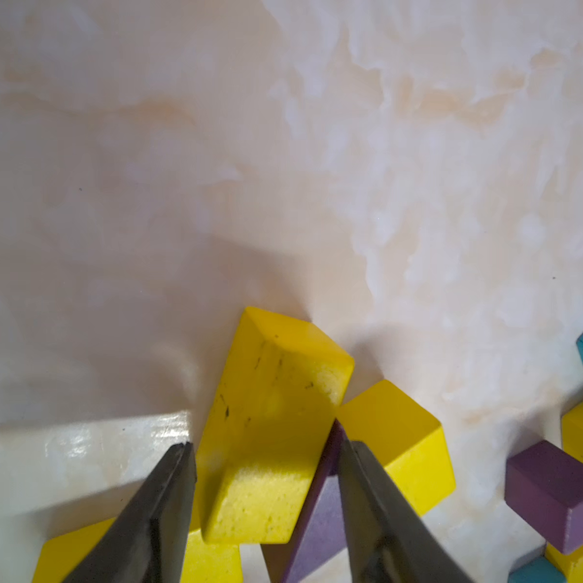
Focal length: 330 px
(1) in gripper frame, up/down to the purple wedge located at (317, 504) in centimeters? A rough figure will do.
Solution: 1 cm down.
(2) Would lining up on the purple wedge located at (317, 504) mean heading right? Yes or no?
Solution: Yes.
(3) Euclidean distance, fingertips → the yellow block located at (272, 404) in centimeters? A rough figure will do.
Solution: Around 2 cm.
